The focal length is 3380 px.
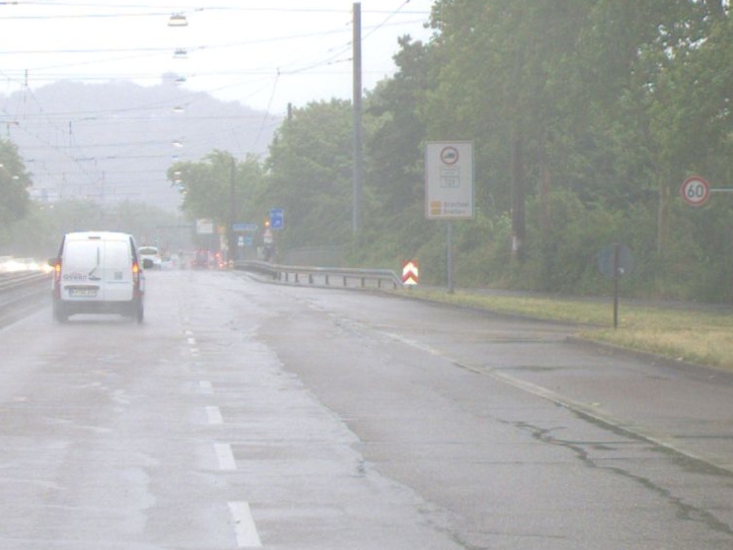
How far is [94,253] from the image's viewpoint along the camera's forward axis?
212ft

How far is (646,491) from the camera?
69.2 ft

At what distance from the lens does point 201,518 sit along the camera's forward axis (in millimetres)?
19097

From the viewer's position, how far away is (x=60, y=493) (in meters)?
20.5

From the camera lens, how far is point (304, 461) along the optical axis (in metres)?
24.2

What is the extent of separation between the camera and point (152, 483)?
70.4ft

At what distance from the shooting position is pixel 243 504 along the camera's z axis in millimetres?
20075

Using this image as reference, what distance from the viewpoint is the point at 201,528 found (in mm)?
18447
